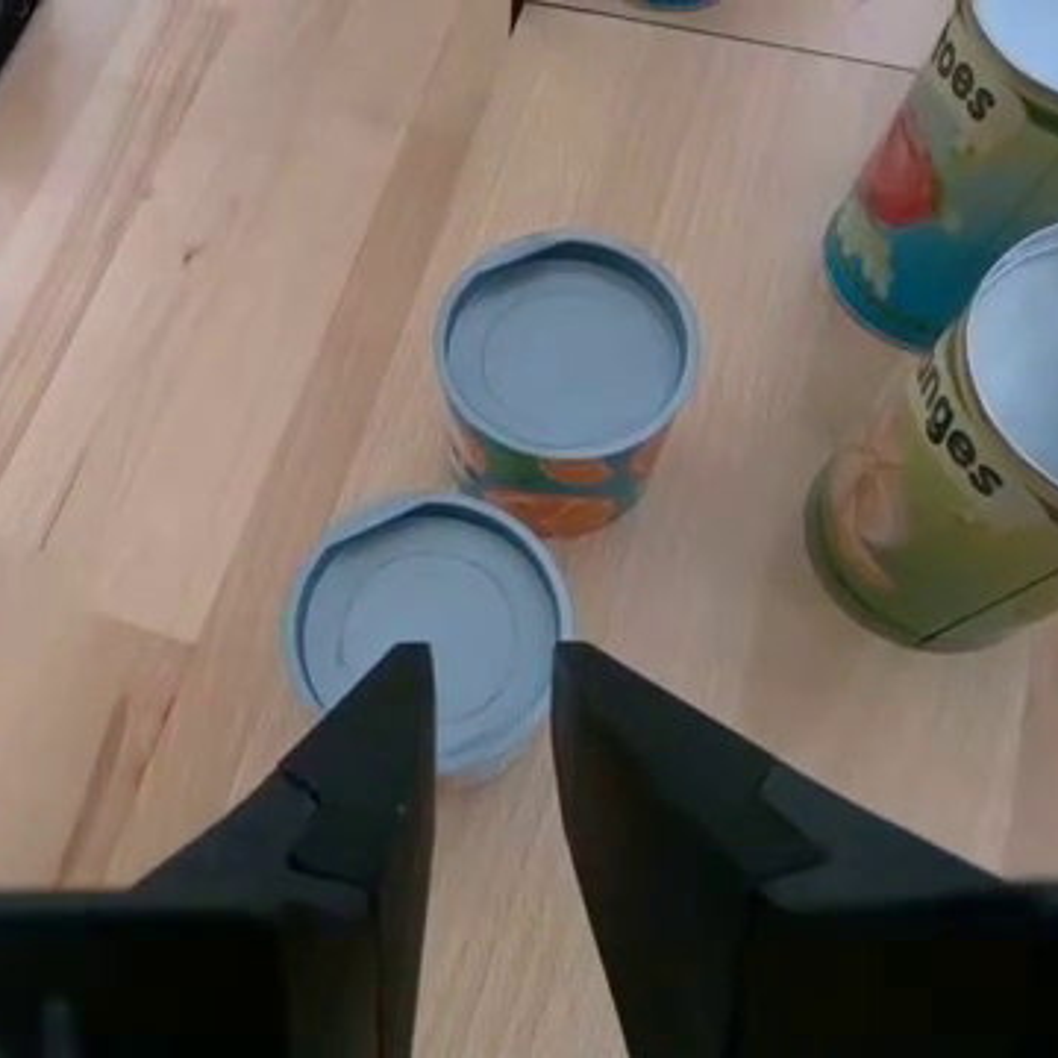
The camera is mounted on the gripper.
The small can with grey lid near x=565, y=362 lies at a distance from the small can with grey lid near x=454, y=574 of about 62mm.
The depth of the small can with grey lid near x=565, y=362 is 242mm.
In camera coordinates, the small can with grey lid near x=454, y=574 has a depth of 225mm.
